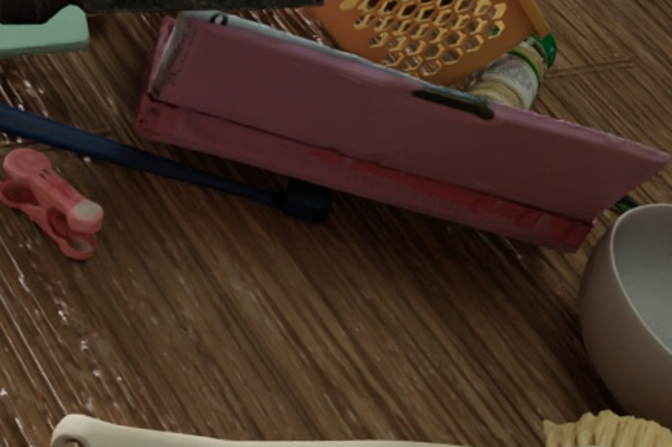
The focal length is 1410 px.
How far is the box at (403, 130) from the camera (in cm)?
68.0
